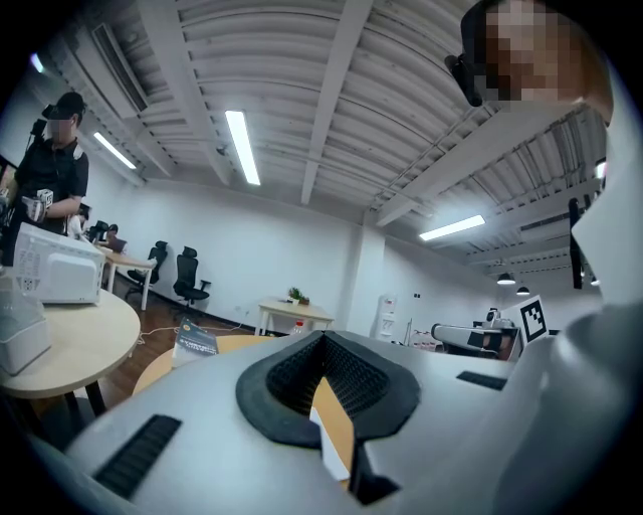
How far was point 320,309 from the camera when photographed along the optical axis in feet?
8.400

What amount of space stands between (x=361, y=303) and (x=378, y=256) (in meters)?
1.015

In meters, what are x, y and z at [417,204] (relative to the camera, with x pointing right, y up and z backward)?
(1.508, 0.826, -2.112)

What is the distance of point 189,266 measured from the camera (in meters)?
2.231

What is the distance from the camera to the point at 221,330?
2115 millimetres

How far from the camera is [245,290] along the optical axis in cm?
261.8

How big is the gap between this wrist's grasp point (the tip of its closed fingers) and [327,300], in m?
2.926

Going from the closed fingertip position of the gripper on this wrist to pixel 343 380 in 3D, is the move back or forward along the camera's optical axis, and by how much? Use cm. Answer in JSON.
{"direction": "back", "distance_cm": 3.2}

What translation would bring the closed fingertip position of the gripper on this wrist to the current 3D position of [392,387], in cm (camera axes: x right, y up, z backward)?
(2.2, -0.2, 6.1)

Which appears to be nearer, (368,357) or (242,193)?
(368,357)

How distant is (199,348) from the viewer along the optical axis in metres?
0.436

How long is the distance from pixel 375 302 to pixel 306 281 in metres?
1.443

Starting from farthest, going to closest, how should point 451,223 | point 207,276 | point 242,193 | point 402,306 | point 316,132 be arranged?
1. point 402,306
2. point 242,193
3. point 207,276
4. point 451,223
5. point 316,132

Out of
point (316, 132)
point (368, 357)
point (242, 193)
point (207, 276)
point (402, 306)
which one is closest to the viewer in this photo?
point (368, 357)

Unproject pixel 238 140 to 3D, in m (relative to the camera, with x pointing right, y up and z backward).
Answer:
(-0.892, 1.240, -1.258)

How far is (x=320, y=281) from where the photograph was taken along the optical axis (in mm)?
2942

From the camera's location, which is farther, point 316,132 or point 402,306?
point 402,306

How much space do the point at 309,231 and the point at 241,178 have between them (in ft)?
6.190

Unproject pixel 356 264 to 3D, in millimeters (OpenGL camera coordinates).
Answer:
(690, -151, -3056)

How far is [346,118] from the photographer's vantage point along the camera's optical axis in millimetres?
1383

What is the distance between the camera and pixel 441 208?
239.2cm

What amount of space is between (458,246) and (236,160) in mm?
6010

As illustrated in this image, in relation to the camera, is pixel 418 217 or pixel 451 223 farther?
pixel 418 217

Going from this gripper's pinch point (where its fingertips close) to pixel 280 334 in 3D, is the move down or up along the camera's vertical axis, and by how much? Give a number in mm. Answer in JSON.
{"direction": "down", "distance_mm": 1411}

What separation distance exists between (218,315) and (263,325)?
916 mm

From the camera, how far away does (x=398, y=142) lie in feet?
4.961

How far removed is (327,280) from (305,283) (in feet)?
1.383
